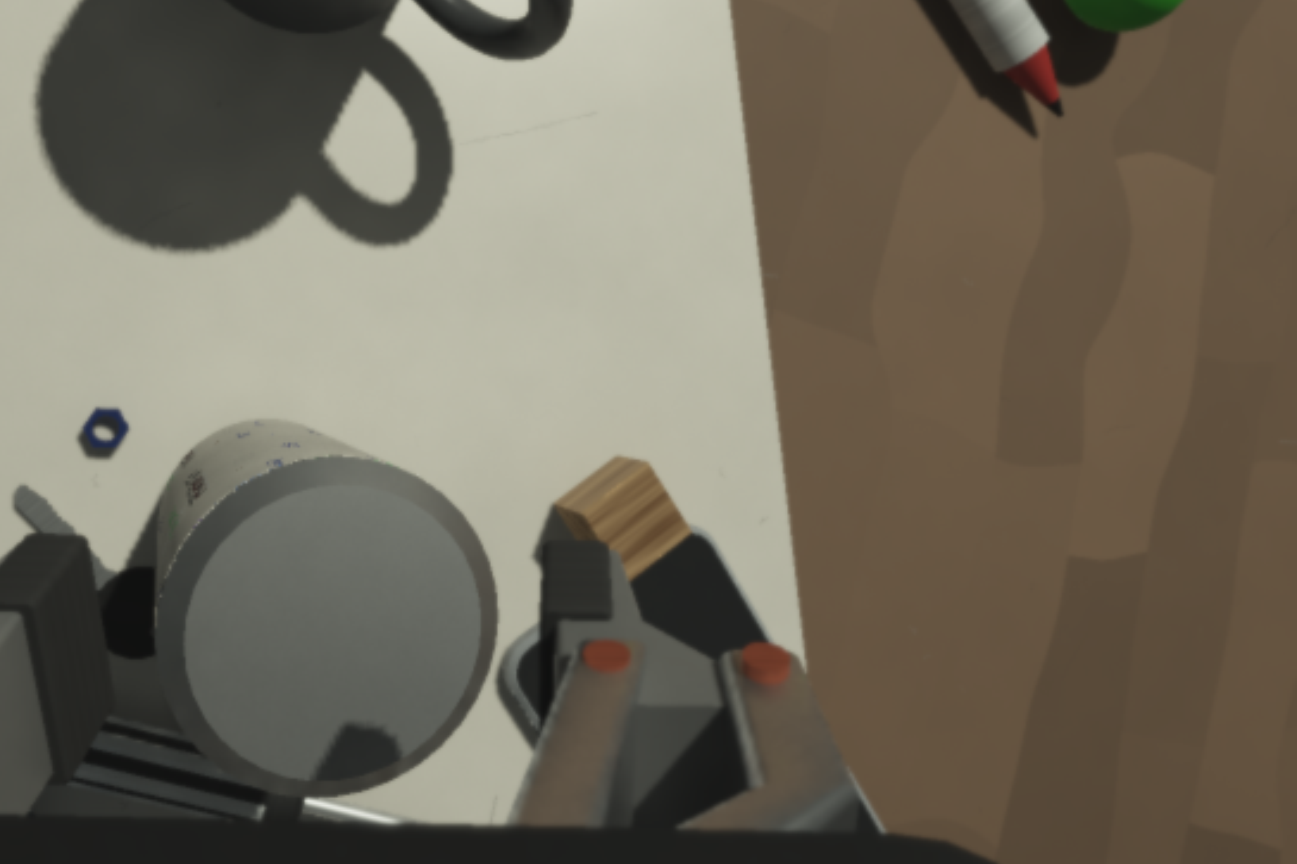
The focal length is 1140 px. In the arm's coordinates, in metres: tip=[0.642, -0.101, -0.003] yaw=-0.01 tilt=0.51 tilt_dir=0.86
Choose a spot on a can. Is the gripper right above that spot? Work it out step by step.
Can: pixel (315, 610)
Where the gripper would land: (290, 573)
Offset right in the image ≈ 0.003 m
Offset up in the image ≈ -0.006 m
Image right, in the arm's axes = (cos(yaw), sin(yaw)) = (cos(-0.01), sin(-0.01)) = (1.000, -0.010)
Image up, in the arm's axes = (-sin(yaw), cos(yaw)) = (0.010, 1.000)
Move = offset right * image right + offset up * image up = 0.003 * (1.000, -0.010) + (-0.006) * (0.010, 1.000) = (0.003, -0.006) m
Goal = tip + move = (0.642, -0.101) + (0.003, -0.006) = (0.645, -0.107) m
Length of the move = sqrt(0.003^2 + (-0.006)^2) = 0.007 m
Lined up (within 0.02 m)? 0.007 < 0.02, so yes
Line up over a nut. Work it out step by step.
Nut: pixel (105, 412)
Where the gripper would land: (290, 573)
Offset right in the image ≈ -0.032 m
Offset up in the image ≈ 0.019 m
Image right, in the arm's axes = (cos(yaw), sin(yaw)) = (cos(-0.01), sin(-0.01)) = (1.000, -0.010)
Image up, in the arm's axes = (-sin(yaw), cos(yaw)) = (0.010, 1.000)
Move = offset right * image right + offset up * image up = -0.032 * (1.000, -0.010) + 0.019 * (0.010, 1.000) = (-0.032, 0.019) m
Goal = tip + move = (0.642, -0.101) + (-0.032, 0.019) = (0.610, -0.082) m
Length of the move = sqrt((-0.032)^2 + 0.019^2) = 0.037 m
Already lined up (within 0.02 m)? 0.037 >= 0.02, so no
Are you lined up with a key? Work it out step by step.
Key: pixel (115, 589)
Where the gripper would land: (290, 573)
Offset right in the image ≈ -0.030 m
Offset up in the image ≈ -0.025 m
Image right, in the arm's axes = (cos(yaw), sin(yaw)) = (cos(-0.01), sin(-0.01)) = (1.000, -0.010)
Image up, in the arm's axes = (-sin(yaw), cos(yaw)) = (0.010, 1.000)
Move = offset right * image right + offset up * image up = -0.030 * (1.000, -0.010) + (-0.025) * (0.010, 1.000) = (-0.030, -0.025) m
Goal = tip + move = (0.642, -0.101) + (-0.030, -0.025) = (0.612, -0.126) m
Length of the move = sqrt((-0.030)^2 + (-0.025)^2) = 0.039 m
Lined up (within 0.02 m)? 0.039 >= 0.02, so no
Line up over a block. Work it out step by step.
Block: pixel (624, 512)
Where the gripper would land: (290, 573)
Offset right in the image ≈ 0.100 m
Offset up in the image ≈ -0.008 m, ignoring height (the point only appears above the landing spot because of the viewpoint)
Image right, in the arm's axes = (cos(yaw), sin(yaw)) = (cos(-0.01), sin(-0.01)) = (1.000, -0.010)
Image up, in the arm's axes = (-sin(yaw), cos(yaw)) = (0.010, 1.000)
Move = offset right * image right + offset up * image up = 0.100 * (1.000, -0.010) + (-0.008) * (0.010, 1.000) = (0.100, -0.009) m
Goal = tip + move = (0.642, -0.101) + (0.100, -0.009) = (0.742, -0.110) m
Length of the move = sqrt(0.100^2 + (-0.009)^2) = 0.100 m
Already lined up (within 0.02 m)? 0.100 >= 0.02, so no
